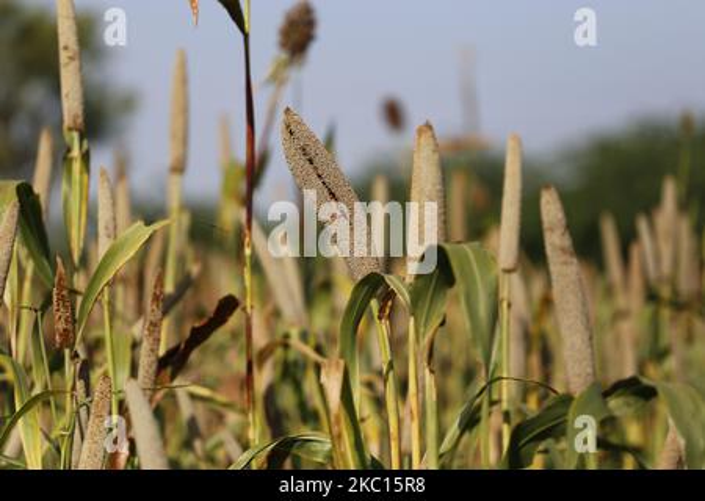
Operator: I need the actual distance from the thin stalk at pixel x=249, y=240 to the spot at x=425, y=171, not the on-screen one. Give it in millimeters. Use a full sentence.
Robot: The spot at x=425, y=171 lies at a distance from the thin stalk at pixel x=249, y=240 of about 209 millimeters.
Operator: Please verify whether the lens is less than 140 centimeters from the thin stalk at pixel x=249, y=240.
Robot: No.
